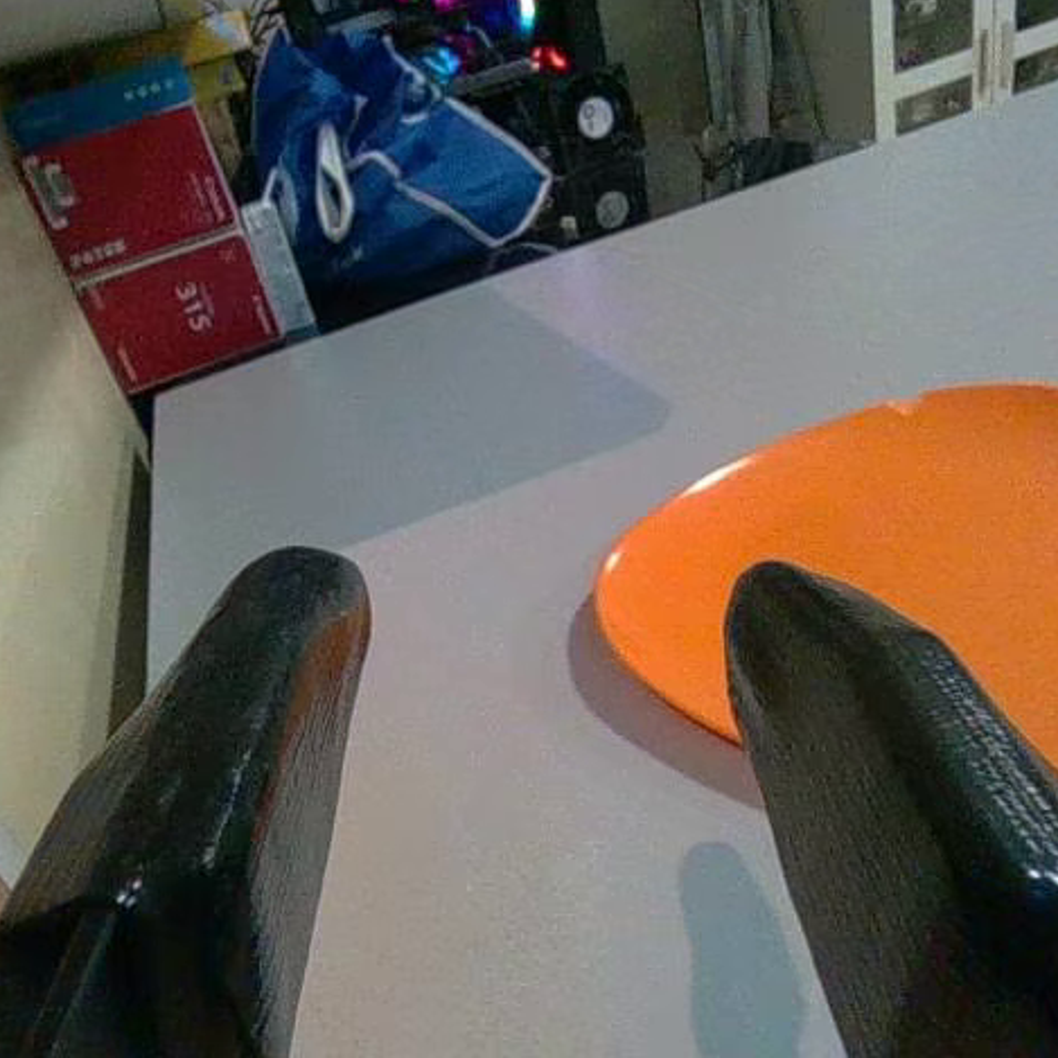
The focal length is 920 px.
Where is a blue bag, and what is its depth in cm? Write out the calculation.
Position in the image: (393, 183)
Endpoints: (260, 160), (538, 160)
Size in pixels = 538 - 260 = 278 px
True size ≈ 27.8 cm
Distance = focal length × true size / size in pixels = 920 × 27.8 / 278 = 92.0 cm
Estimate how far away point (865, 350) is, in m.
0.495
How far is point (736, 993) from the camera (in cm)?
21.6
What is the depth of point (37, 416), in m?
0.551
